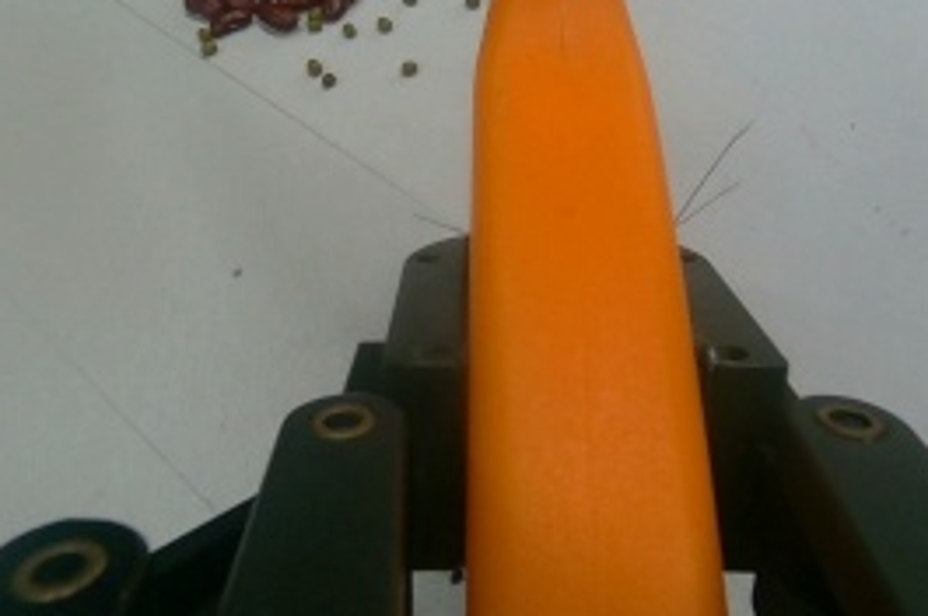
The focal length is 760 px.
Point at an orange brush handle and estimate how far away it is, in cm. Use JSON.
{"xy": [593, 547], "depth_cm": 6.7}
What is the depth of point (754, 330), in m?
0.085
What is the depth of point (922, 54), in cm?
23.3
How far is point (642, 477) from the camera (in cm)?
7.0
